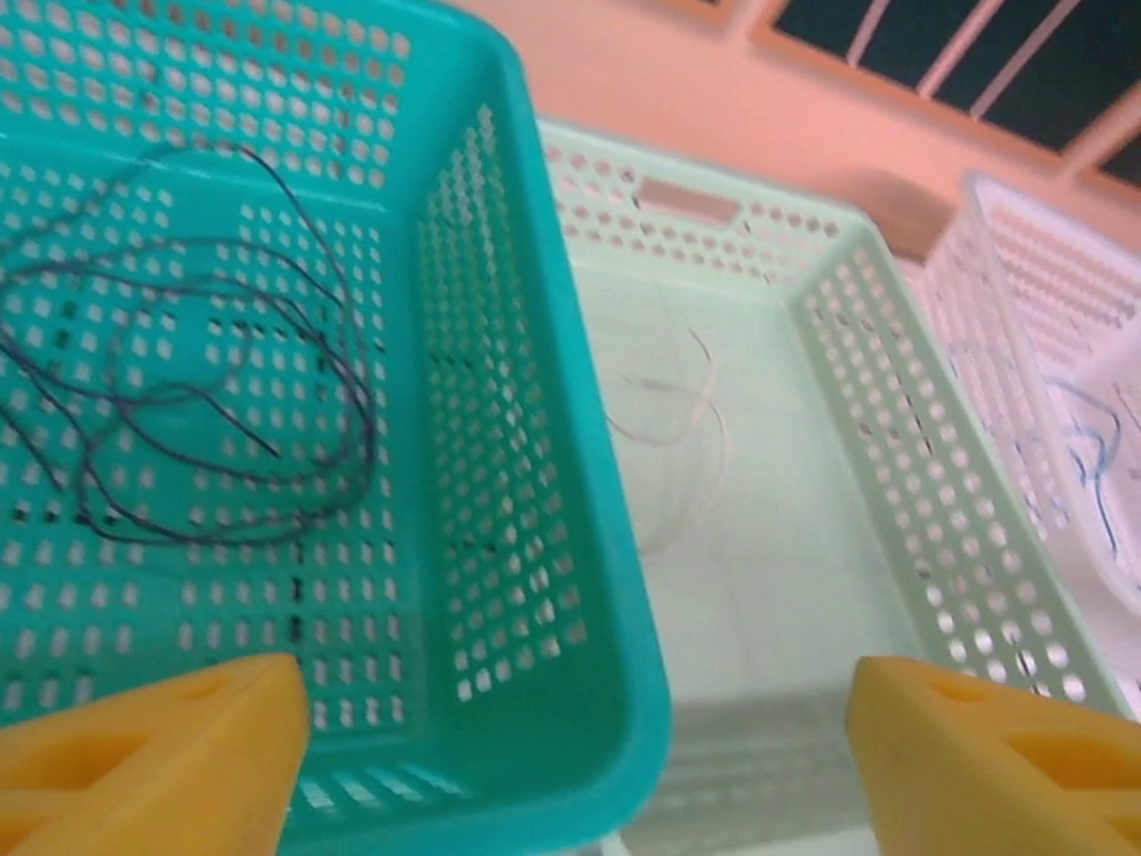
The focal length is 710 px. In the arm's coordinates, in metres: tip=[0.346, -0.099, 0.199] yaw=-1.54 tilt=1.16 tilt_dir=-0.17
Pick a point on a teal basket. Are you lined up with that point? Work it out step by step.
Teal basket: at (460, 614)
Going straight down, the gripper lands at: (413, 803)
Offset right in the picture: about 0.023 m
Offset up in the picture: about 0.075 m
Picture right, in the arm's axes = (cos(yaw), sin(yaw)) = (cos(-1.54), sin(-1.54)) = (0.031, -1.000)
Picture up, in the arm's axes = (-sin(yaw), cos(yaw)) = (1.000, 0.031)
Move = offset right * picture right + offset up * picture up = 0.023 * (0.031, -1.000) + 0.075 * (1.000, 0.031) = (0.076, -0.021) m
Target = tip + move = (0.346, -0.099) + (0.076, -0.021) = (0.422, -0.120) m
Length of the move = sqrt(0.076^2 + (-0.021)^2) = 0.079 m
Lined up (within 0.02 m)? 0.079 >= 0.02, so no
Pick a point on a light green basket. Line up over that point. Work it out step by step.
Light green basket: at (829, 518)
Going straight down, the gripper lands at: (413, 803)
Offset right in the picture: about 0.237 m
Offset up in the picture: about 0.175 m
Picture right, in the arm's axes = (cos(yaw), sin(yaw)) = (cos(-1.54), sin(-1.54)) = (0.031, -1.000)
Picture up, in the arm's axes = (-sin(yaw), cos(yaw)) = (1.000, 0.031)
Move = offset right * picture right + offset up * picture up = 0.237 * (0.031, -1.000) + 0.175 * (1.000, 0.031) = (0.182, -0.232) m
Target = tip + move = (0.346, -0.099) + (0.182, -0.232) = (0.528, -0.331) m
Length of the move = sqrt(0.182^2 + (-0.232)^2) = 0.295 m
Already lined up (within 0.02 m)? 0.295 >= 0.02, so no
